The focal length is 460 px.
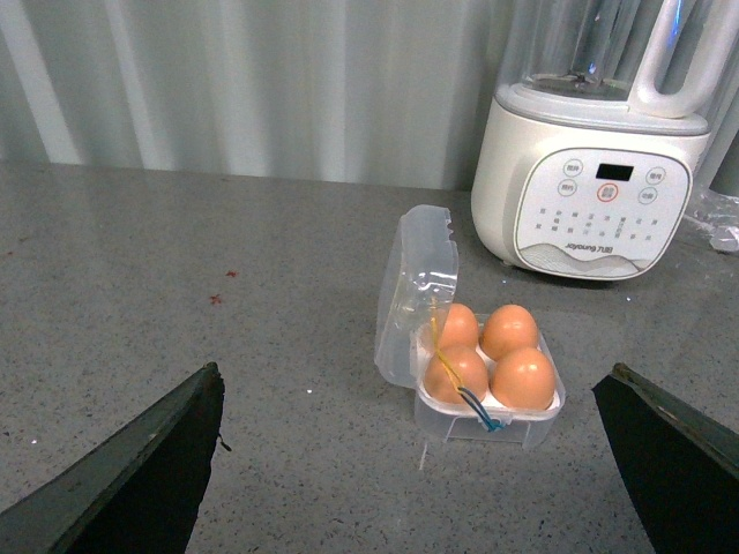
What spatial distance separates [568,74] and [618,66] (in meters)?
0.049

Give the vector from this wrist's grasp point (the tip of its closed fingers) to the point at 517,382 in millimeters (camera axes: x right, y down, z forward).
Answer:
(85, 41, 189)

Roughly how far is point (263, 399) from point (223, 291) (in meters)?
0.157

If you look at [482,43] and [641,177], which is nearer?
[641,177]

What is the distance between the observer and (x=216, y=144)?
27.65 inches

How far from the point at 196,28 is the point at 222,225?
0.282 m

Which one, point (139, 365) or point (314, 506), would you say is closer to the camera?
point (314, 506)

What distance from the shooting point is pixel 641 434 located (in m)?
0.086

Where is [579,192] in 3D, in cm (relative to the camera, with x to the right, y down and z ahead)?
(19.3, -8.5, 42.2)

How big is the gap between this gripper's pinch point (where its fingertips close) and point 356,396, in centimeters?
24.8

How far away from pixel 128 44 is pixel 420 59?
0.406 m

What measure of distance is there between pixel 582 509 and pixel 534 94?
368 mm

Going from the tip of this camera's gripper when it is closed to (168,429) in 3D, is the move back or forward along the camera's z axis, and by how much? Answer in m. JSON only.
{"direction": "back", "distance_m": 0.026}

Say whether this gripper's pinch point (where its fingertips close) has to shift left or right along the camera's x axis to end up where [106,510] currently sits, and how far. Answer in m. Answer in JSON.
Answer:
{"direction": "left", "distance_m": 0.044}

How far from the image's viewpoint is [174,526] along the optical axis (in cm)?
8.0

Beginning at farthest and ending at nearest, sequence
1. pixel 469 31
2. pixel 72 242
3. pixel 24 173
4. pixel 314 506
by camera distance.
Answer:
pixel 24 173 > pixel 469 31 > pixel 72 242 > pixel 314 506

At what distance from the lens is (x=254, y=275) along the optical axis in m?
0.481

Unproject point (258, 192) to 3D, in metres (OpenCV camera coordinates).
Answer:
(-0.166, -0.138, 0.690)

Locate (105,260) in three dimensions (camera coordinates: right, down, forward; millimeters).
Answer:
(-283, -25, 492)

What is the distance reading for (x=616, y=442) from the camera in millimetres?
94

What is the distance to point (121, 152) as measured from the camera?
721 millimetres

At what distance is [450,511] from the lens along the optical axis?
0.268m

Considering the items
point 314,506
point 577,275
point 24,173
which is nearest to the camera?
point 314,506

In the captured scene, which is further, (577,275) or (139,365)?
(577,275)

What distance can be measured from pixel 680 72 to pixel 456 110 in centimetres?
28.7

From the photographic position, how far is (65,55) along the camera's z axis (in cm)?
64.9

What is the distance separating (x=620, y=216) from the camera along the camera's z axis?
0.429m
